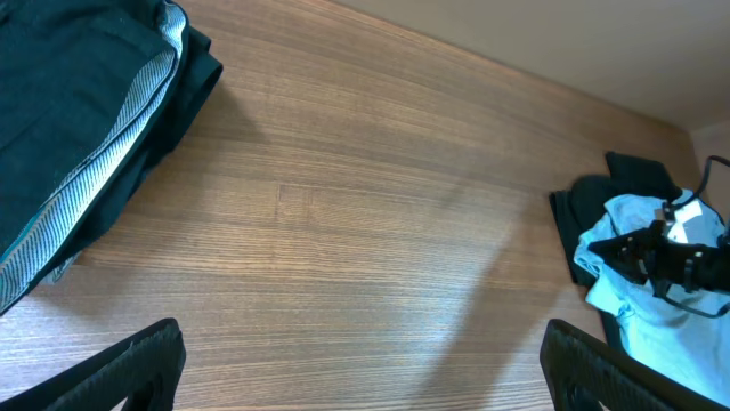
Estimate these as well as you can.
Which one is closer to the lens, point 78,41 or point 414,394, in this image? Answer: point 78,41
Between point 484,75 and point 163,298, which is nearer the lens? Answer: point 163,298
distance point 376,327 and point 163,298 Answer: 21.6 centimetres
What's the distance from my viewpoint to point 376,327? Answer: 41.1 centimetres
Quick one: point 324,183 nearer the lens than point 86,259? Answer: no
Measure point 86,259 to point 484,75, straight line. Answer: 58.3 centimetres
